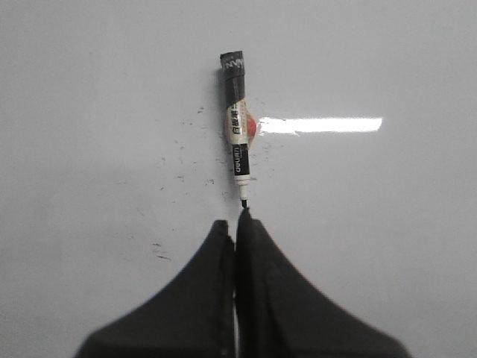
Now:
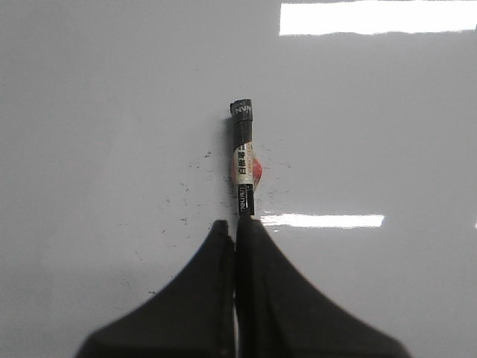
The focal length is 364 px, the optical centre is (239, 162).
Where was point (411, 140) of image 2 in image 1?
[412, 86]
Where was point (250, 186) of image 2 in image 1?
[245, 145]
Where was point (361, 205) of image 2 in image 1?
[355, 156]
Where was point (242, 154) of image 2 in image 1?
[235, 112]
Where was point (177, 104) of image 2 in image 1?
[164, 55]
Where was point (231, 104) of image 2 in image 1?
[221, 56]
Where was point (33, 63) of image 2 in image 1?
[3, 14]
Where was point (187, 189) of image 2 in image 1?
[182, 147]
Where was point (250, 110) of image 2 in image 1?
[241, 64]
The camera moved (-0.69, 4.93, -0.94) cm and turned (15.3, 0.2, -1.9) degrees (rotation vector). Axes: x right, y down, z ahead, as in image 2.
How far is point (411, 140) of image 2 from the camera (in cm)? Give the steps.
Match in image 1: (412, 86)
Lens distortion: small
Without the rotation = (412, 86) rotated by (-15.3, -0.2, 1.9) degrees = (408, 190)
Parallax in y = 190 − 140 = 50 px
Pixels from centre = 190 − 162 = 28 px
Depth = (focal length × move down − pixels from centre × move ahead) / parallax = (364 × 4.93 − 28 × (-0.94)) / 50 = (1794.52 − (-26.32)) / 50 = 1820.84 / 50 = 36.4 cm
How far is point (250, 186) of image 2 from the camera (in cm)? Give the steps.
Match in image 1: (245, 145)
Lens distortion: small
Without the rotation = (245, 145) rotated by (-15.3, -0.2, 1.9) degrees = (243, 244)
Parallax in y = 244 − 186 = 58 px
Pixels from centre = 244 − 162 = 82 px
Depth = (focal length × move down − pixels from centre × move ahead) / parallax = (364 × 4.93 − 82 × (-0.94)) / 58 = (1794.52 − (-77.08)) / 58 = 1871.6 / 58 = 32.3 cm
